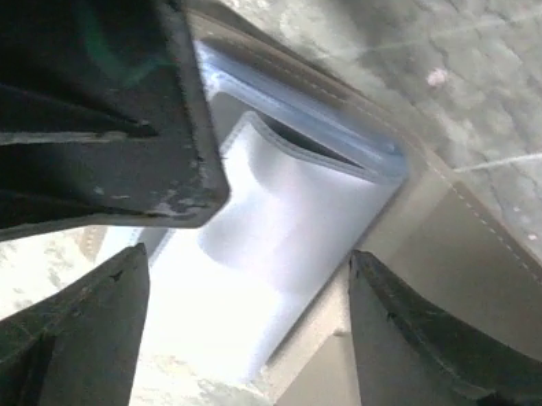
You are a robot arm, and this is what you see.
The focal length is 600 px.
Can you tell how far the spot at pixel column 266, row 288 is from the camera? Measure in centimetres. 18.3 cm.
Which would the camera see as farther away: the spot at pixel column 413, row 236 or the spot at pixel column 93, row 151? The spot at pixel column 413, row 236.
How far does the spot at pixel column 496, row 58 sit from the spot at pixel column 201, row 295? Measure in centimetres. 11.0 cm.
